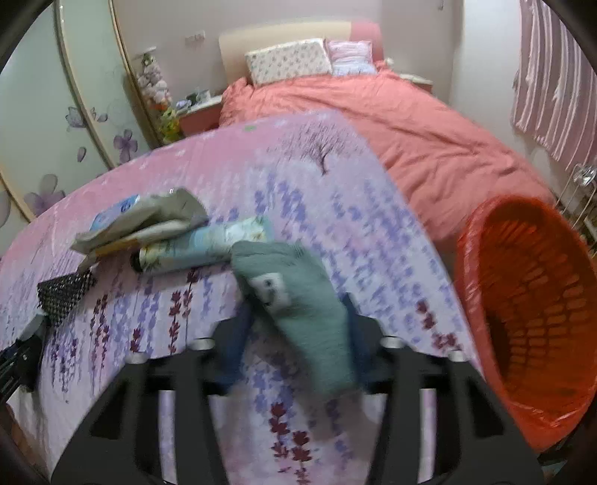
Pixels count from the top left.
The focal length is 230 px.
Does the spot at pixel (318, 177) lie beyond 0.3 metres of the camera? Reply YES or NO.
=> NO.
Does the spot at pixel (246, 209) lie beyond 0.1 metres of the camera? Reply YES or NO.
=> YES.
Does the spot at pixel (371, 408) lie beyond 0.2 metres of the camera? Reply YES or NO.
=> NO.
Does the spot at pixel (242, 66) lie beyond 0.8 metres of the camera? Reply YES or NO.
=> YES.
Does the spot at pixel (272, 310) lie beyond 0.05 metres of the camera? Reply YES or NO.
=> YES.
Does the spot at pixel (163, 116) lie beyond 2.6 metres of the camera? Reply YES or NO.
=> NO.
